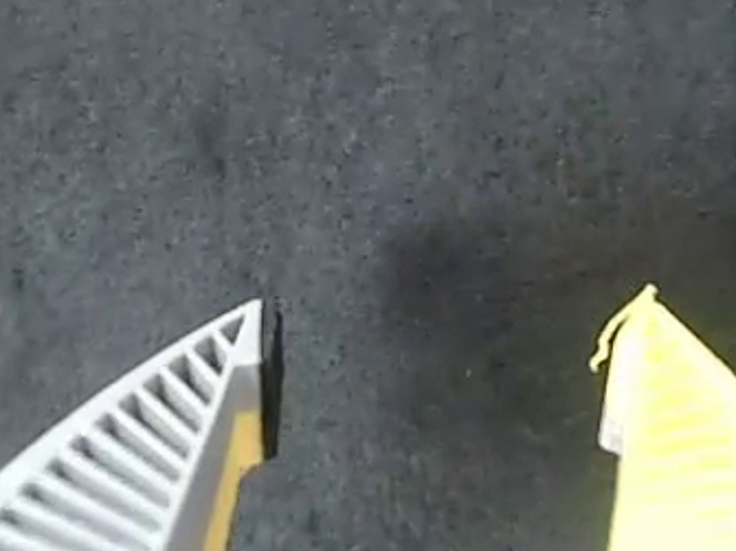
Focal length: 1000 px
(1) How far back from the lens is the spot at pixel [185, 426], in centimeters? A rough figure will do.
Solution: Around 10 centimeters
(2) Give the depth of the spot at pixel [539, 174] relative to the camera. [centimeters] A rough figure will do.
Solution: Around 14 centimeters
(3) What's the 3D distance the spot at pixel [172, 31] to the spot at pixel [185, 426], in centimeters? A rough figure will do.
Solution: Around 7 centimeters
